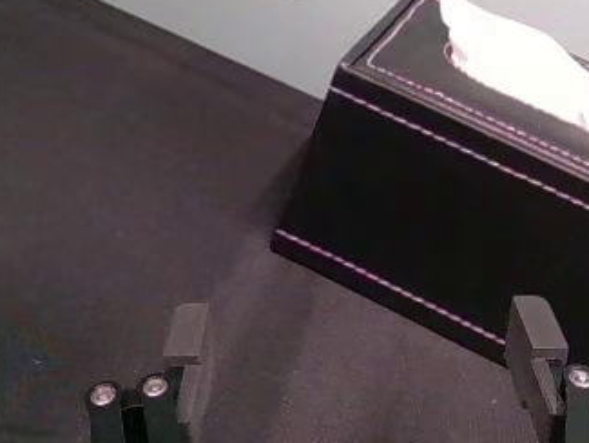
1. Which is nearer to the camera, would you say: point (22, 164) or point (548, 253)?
point (548, 253)
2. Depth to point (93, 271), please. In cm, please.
27.9
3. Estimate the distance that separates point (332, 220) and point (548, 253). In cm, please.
8.6
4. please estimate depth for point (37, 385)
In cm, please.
23.5
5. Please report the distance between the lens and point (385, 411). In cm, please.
26.8
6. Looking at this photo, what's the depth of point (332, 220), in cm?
29.8
